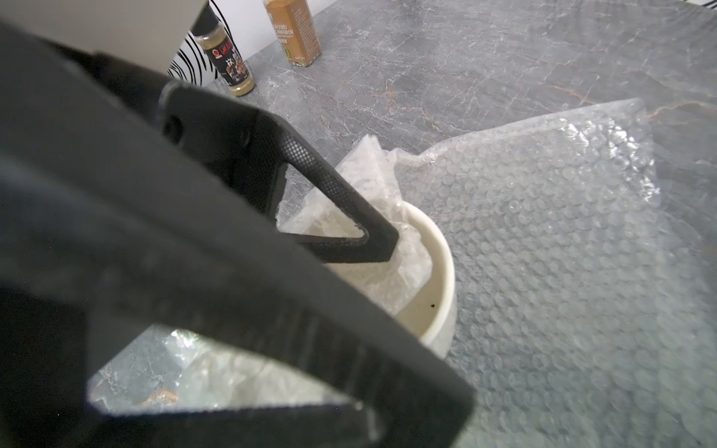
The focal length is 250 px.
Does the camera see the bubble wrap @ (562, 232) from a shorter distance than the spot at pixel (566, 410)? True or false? false
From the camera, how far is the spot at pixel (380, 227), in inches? 4.3 in
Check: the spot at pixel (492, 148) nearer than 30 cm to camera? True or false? true
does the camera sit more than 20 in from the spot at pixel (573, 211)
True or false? false
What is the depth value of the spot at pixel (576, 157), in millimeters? 213 mm
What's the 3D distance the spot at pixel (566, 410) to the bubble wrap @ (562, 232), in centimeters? 11.0 cm
